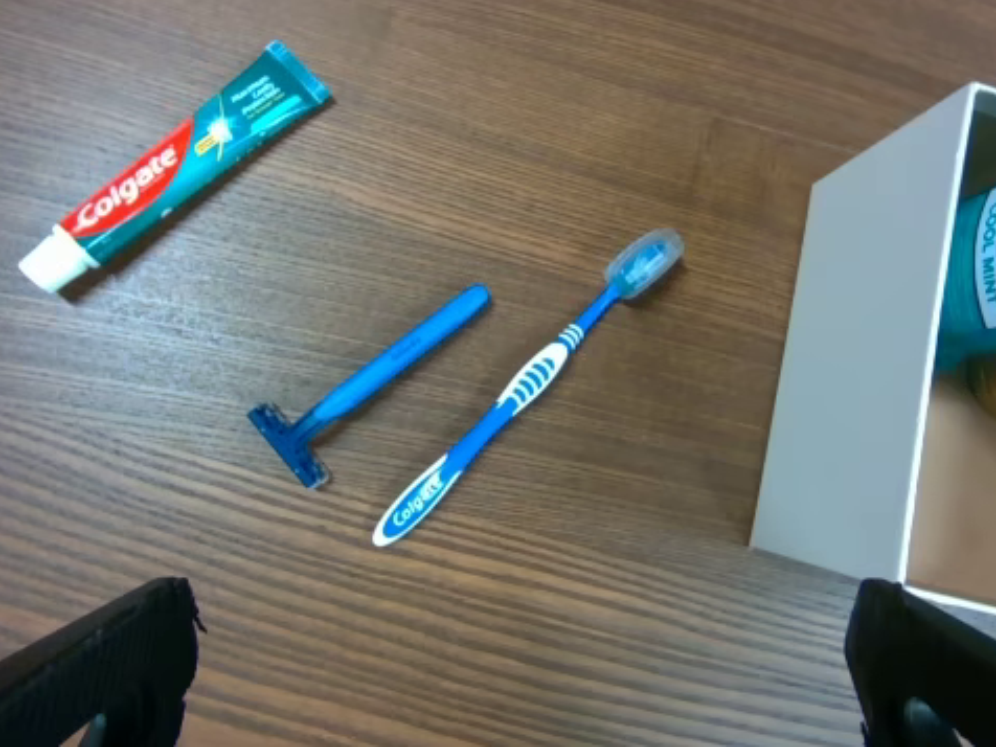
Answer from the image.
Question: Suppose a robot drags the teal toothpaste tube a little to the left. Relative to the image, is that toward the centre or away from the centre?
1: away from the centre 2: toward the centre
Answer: 1

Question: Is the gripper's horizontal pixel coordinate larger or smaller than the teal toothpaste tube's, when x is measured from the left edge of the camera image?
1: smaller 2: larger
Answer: 2

